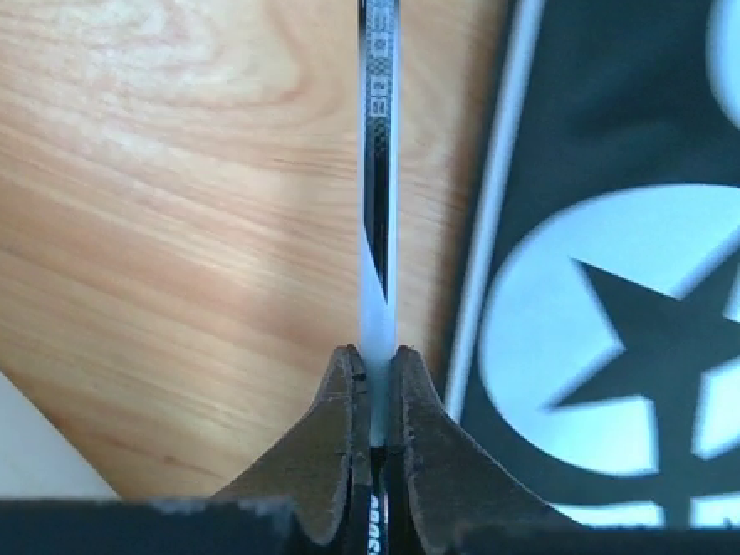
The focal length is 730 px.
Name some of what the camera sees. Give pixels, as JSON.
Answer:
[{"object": "thin black-and-silver racket shaft", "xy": [378, 118]}]

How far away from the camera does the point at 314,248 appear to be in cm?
20.4

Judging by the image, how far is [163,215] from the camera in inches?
7.68

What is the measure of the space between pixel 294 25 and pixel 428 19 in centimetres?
3.3

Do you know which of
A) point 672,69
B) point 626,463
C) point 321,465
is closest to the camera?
point 321,465

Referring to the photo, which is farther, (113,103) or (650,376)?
(650,376)

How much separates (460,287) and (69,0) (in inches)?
4.91

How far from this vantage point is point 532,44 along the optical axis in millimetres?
165

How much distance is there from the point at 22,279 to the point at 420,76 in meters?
0.12

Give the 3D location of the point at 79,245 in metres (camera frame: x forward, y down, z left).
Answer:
(0.197, -0.009, 0.078)

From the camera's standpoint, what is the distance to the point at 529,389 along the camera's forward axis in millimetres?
204

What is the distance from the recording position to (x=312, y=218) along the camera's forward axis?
20.0 centimetres

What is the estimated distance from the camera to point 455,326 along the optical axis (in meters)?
0.20

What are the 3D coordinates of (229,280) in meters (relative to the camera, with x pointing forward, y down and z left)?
(0.206, 0.001, 0.040)

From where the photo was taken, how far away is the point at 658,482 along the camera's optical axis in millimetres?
222

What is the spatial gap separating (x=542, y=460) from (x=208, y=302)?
0.11 metres

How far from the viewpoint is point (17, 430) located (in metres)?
0.19

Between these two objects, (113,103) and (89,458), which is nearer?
(113,103)
